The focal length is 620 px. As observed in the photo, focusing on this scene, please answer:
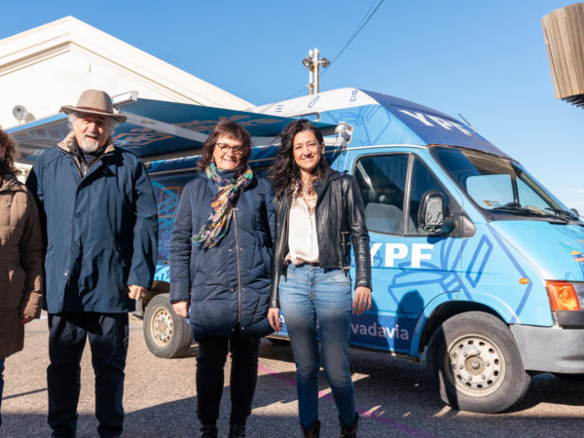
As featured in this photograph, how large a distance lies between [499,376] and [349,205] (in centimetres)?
211

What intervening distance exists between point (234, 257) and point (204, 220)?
0.28 metres

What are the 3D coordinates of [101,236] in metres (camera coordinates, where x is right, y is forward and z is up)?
(-1.09, 3.57, -0.10)

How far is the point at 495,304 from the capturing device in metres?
4.79

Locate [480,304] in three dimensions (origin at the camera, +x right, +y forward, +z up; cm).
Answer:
(149, 495, -67)

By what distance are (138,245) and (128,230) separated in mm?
145

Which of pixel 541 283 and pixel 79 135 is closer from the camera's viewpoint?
pixel 79 135

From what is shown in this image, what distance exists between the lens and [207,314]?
11.9 ft

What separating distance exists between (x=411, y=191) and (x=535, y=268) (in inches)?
47.6

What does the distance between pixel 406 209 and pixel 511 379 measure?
157 cm

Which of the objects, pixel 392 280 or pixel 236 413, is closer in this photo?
pixel 236 413

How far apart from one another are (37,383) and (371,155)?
12.4ft

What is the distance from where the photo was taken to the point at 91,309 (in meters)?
3.51

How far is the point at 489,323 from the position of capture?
4814mm

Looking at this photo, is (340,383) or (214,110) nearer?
(340,383)

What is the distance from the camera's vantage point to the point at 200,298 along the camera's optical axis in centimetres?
366

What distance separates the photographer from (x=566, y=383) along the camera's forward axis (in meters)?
6.17

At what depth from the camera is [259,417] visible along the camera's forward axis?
481 centimetres

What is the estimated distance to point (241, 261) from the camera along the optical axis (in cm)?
366

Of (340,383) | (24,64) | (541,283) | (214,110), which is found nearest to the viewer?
(340,383)

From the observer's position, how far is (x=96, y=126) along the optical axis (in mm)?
3749

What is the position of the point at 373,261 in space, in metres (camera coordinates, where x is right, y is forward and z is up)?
(0.70, 5.39, -0.37)

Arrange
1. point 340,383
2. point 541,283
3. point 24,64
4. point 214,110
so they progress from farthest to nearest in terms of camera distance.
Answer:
point 24,64, point 214,110, point 541,283, point 340,383
